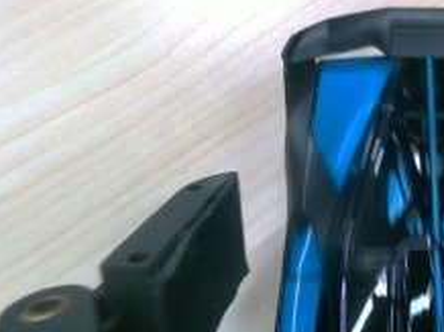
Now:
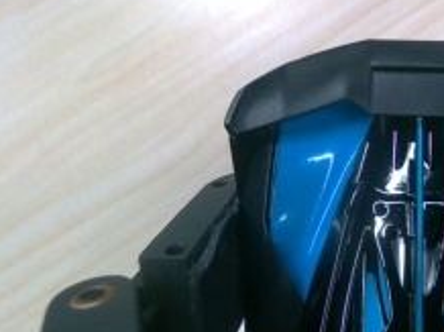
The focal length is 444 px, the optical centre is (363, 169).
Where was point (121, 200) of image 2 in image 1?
[70, 114]
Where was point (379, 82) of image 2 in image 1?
moved
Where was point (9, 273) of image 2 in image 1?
out of view
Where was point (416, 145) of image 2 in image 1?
moved
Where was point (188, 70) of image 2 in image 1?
out of view
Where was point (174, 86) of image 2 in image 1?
out of view
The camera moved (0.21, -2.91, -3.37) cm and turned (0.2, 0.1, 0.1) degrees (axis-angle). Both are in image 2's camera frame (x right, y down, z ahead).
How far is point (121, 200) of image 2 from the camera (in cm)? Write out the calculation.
In image 1: (70, 114)
Lens distortion: small
Corrected for the turn = (70, 114) rotated by (-0.2, -0.1, -0.1) degrees = (69, 116)
Shift in y = 116 - 200 = -84 px
Pixels from centre = 116 - 169 = -53 px
Depth = (focal length · move down - pixels from centre · move ahead) / shift = (444 · (-2.91) - (-53) · (-3.37)) / (-84) = (-1292.04 - 178.61) / (-84) = -1470.65 / (-84) = 17.5 cm
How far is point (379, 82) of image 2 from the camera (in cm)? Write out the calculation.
In image 1: it moved, so can't triangulate
Depth ≈ 7.7 cm
